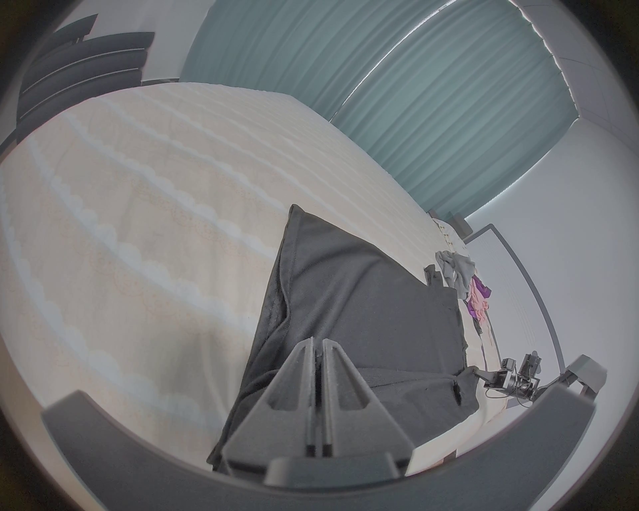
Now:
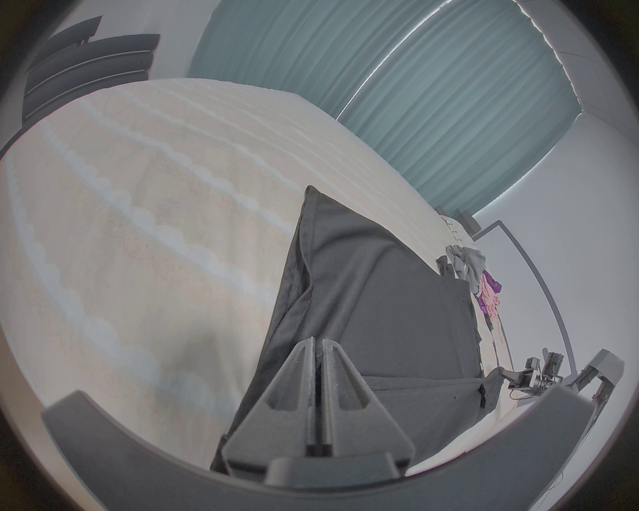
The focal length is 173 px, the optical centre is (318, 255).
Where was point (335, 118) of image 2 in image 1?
[329, 119]
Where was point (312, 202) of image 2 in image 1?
[295, 223]
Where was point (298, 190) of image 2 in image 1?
[282, 210]
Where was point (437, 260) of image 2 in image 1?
[425, 269]
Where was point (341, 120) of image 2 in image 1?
[335, 121]
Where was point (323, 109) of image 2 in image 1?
[317, 110]
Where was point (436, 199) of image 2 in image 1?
[429, 201]
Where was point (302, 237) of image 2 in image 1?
[282, 264]
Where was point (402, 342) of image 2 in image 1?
[380, 359]
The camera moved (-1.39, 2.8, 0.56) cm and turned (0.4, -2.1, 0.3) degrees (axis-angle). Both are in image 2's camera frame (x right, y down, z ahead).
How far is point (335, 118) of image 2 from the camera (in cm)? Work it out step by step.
In image 1: (329, 119)
Lens distortion: too large to triangulate
Depth by eye ≈ 122.5 cm
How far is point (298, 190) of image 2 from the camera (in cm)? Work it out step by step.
In image 1: (282, 210)
Lens distortion: small
Without the rotation = (282, 210) rotated by (-0.4, 2.1, -0.3) degrees = (288, 212)
Parallax in y = 212 - 190 = 22 px
Pixels from centre = 212 - 255 = -43 px
Depth = (focal length × move down - pixels from centre × move ahead) / parallax = (173 × 2.8 - (-43) × 0.56) / 22 = (484.4 - (-24.08)) / 22 = 508.48 / 22 = 23.1 cm
